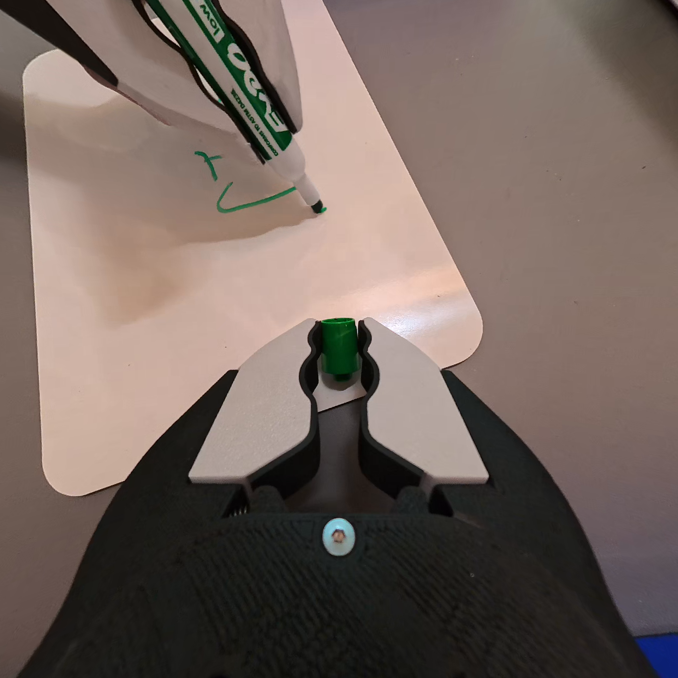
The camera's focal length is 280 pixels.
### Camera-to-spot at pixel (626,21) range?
7.7 inches

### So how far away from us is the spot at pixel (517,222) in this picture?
6.3 inches

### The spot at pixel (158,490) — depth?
2.4 inches

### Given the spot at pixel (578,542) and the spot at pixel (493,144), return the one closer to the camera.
the spot at pixel (578,542)

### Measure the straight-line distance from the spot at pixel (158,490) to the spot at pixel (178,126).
5.3 inches

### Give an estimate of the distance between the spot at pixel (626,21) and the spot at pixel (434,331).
10.4 inches

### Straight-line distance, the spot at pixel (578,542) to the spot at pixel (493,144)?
8.1 inches

